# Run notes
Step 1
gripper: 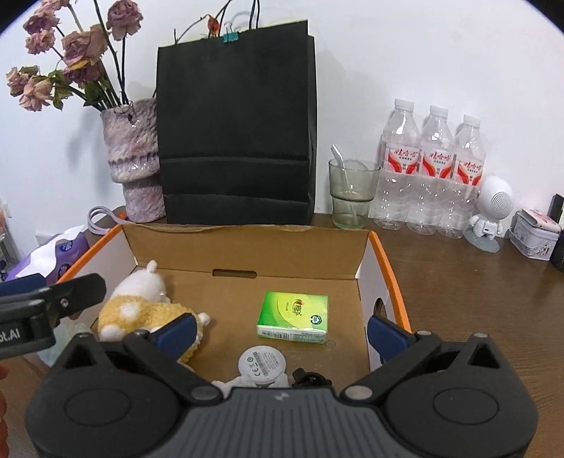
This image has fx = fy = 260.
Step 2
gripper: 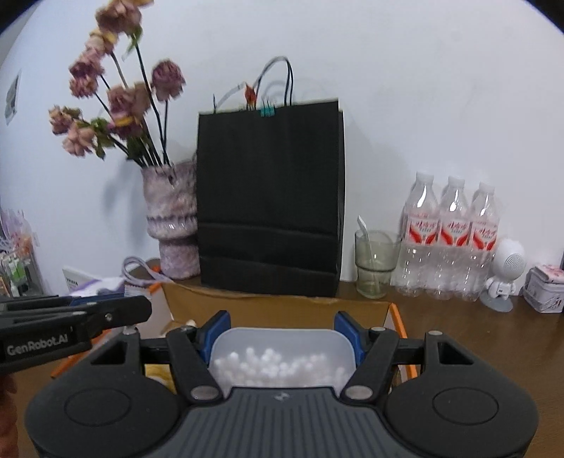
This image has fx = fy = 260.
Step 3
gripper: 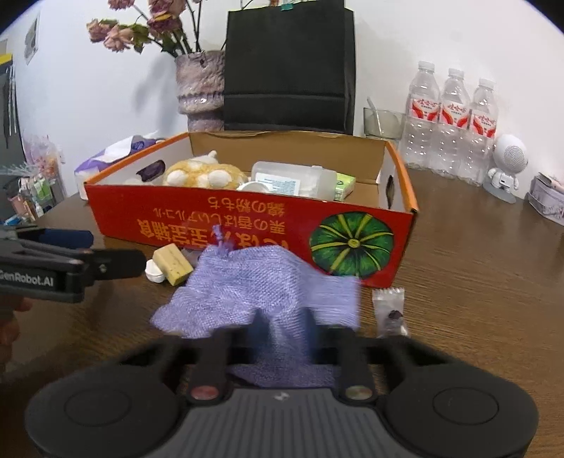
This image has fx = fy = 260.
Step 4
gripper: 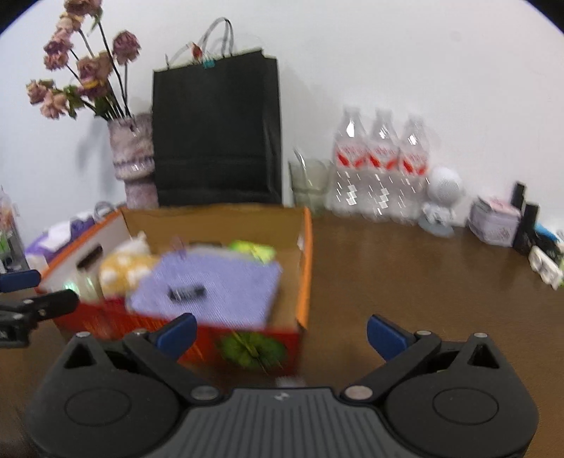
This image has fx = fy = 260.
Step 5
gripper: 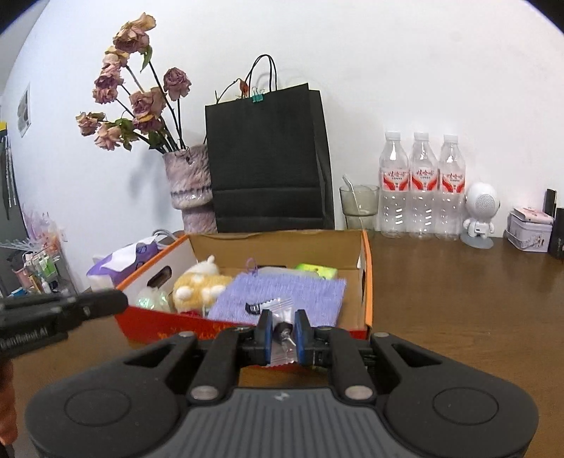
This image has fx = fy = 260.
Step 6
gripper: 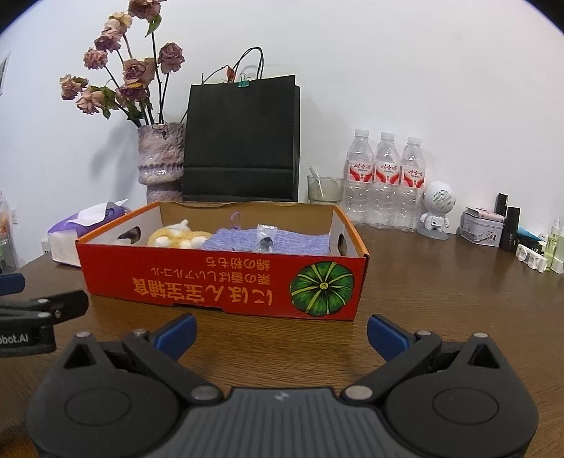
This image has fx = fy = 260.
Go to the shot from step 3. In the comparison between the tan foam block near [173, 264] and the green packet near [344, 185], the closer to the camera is the tan foam block.
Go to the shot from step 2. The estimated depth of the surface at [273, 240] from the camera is 43.0 centimetres.
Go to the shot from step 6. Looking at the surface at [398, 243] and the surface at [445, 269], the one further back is the surface at [398, 243].
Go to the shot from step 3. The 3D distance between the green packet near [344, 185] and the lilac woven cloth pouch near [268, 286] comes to 20.5 centimetres.
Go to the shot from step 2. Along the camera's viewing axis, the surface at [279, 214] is 41.3 centimetres out.
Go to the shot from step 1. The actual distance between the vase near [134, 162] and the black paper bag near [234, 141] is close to 20.2 centimetres.
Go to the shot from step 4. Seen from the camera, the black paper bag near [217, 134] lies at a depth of 43.7 centimetres.
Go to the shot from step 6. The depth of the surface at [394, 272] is 36.8 centimetres.
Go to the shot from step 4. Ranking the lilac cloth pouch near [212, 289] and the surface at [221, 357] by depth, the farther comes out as the lilac cloth pouch near [212, 289].
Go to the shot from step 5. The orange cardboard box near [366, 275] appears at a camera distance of 28.5 centimetres.
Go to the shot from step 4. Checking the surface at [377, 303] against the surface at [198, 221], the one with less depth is the surface at [377, 303].
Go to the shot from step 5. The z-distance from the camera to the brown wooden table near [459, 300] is 31.7 centimetres.
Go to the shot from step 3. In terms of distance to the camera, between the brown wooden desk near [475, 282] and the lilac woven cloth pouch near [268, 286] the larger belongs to the brown wooden desk.
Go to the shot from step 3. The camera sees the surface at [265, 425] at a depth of 4.5 centimetres.
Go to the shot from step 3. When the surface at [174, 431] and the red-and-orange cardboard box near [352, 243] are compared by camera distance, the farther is the red-and-orange cardboard box near [352, 243].
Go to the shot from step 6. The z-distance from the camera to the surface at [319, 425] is 4.5 centimetres.
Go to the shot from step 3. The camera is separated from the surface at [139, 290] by 19.9 centimetres.
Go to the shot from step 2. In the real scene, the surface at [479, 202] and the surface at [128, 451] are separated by 52.6 centimetres, point to point.
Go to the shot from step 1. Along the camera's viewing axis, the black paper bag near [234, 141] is 35.7 centimetres out.
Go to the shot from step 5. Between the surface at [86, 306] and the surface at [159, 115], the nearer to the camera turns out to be the surface at [86, 306].
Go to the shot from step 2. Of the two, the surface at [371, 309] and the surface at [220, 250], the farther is the surface at [220, 250].
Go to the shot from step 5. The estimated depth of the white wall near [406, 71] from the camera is 41.2 centimetres.
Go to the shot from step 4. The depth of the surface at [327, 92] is 45.2 centimetres.
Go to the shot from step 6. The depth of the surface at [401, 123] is 53.6 centimetres.
